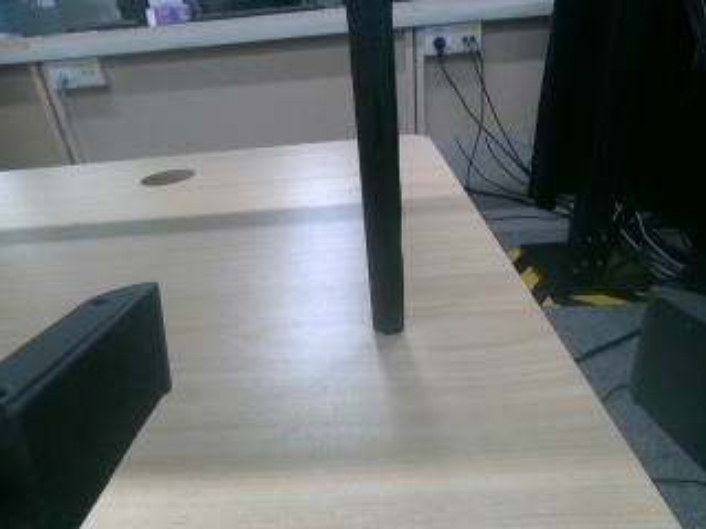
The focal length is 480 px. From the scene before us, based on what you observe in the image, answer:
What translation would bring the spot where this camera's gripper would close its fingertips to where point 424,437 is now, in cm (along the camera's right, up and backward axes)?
(1.4, -4.8, -4.0)

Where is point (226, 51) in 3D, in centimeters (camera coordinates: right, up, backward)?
(-39.3, 65.9, -148.3)

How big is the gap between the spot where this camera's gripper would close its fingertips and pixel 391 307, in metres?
0.086

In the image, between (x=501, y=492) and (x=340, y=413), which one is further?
(x=340, y=413)

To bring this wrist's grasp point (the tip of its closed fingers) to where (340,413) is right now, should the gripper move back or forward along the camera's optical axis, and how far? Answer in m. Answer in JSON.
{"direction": "forward", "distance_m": 0.053}

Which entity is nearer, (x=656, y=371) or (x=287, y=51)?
(x=656, y=371)

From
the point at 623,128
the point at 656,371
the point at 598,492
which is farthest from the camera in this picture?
the point at 623,128

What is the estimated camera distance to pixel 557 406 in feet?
0.516

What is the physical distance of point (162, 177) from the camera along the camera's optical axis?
1.520ft

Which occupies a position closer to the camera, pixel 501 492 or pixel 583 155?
pixel 501 492

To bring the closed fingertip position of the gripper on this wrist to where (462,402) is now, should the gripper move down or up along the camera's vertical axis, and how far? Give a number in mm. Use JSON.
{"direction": "down", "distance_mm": 41}

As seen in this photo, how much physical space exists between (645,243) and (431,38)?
33.37 inches

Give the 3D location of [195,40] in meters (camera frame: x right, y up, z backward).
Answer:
(-0.480, 0.681, -1.455)

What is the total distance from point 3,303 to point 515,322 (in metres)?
0.269

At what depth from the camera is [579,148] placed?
4.114ft

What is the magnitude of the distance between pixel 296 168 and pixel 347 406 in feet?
1.038

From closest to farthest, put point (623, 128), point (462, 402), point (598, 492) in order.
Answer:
1. point (598, 492)
2. point (462, 402)
3. point (623, 128)

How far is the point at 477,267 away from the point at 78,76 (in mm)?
1685

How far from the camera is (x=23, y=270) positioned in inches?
11.89

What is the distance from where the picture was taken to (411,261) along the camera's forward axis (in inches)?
10.36

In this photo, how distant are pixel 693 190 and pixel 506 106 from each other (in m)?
0.628

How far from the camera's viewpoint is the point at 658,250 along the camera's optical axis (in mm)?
1283

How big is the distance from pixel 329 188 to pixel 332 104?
1.247 m

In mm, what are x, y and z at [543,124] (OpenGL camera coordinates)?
(491, 361, -1235)

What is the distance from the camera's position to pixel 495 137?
1585mm

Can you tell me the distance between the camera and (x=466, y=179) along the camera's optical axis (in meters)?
1.661

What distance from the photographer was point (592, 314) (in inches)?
46.24
